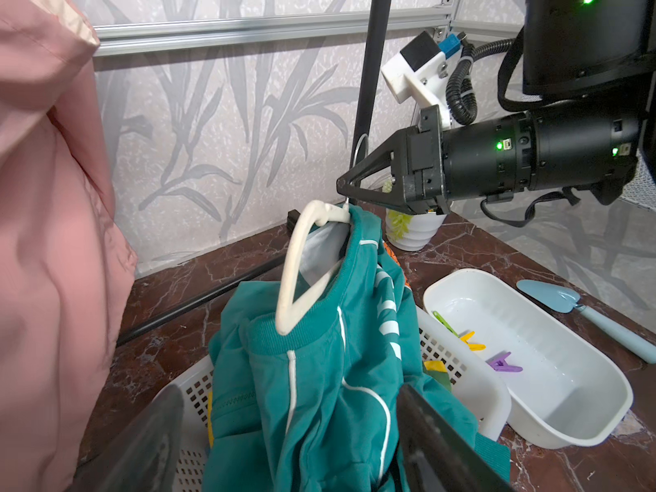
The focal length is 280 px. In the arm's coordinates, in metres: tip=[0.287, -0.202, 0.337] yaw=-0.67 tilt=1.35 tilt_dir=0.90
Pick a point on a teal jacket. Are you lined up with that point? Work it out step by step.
Teal jacket: at (306, 388)
Going straight down, the gripper lands: below the image
Error right in the image ≈ 0.011 m
Error up in the image ≈ 0.049 m
Image right, in the arm's axes = (cos(yaw), sin(yaw)) = (cos(-0.67), sin(-0.67)) = (0.784, -0.621)
Image up, in the arm's axes = (-sin(yaw), cos(yaw)) = (0.621, 0.784)
Move = error right × image right + error up × image up = 0.011 × (0.784, -0.621) + 0.049 × (0.621, 0.784) = (0.039, 0.032) m
Goal = tip + move = (0.287, -0.202) + (0.039, 0.032) = (0.326, -0.170) m
Length of the move = √(0.039² + 0.032²) = 0.050 m
Lined up (within 0.02 m)? 0.050 ≥ 0.02, so no
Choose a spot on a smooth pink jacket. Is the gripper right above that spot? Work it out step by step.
Smooth pink jacket: at (19, 257)
Going straight down, the gripper lands: below the image
Error right in the image ≈ -0.263 m
Error up in the image ≈ 0.156 m
Image right, in the arm's axes = (cos(yaw), sin(yaw)) = (cos(-0.67), sin(-0.67)) = (0.784, -0.621)
Image up, in the arm's axes = (-sin(yaw), cos(yaw)) = (0.621, 0.784)
Move = error right × image right + error up × image up = -0.263 × (0.784, -0.621) + 0.156 × (0.621, 0.784) = (-0.109, 0.286) m
Goal = tip + move = (0.287, -0.202) + (-0.109, 0.286) = (0.178, 0.084) m
Length of the move = √((-0.109)² + 0.286²) = 0.306 m
Lined up (within 0.02 m)? 0.306 ≥ 0.02, so no
